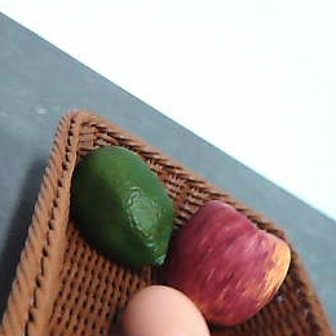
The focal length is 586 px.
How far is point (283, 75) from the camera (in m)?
0.698
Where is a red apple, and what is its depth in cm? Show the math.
Position in the image: (225, 263)
Endpoints: (176, 235), (272, 298)
Span in the image = √((272 - 176)² + (298 - 235)²) = 115 px
Real span ≈ 7.0 cm
Distance from the camera = focal length · real span / span in the image = 586 · 7.0 / 115 = 35.7 cm
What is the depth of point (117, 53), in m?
0.695
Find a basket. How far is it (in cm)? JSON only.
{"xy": [45, 279], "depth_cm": 23.3}
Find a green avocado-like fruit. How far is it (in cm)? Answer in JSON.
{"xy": [121, 206], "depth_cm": 35.4}
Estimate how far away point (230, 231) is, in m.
0.352
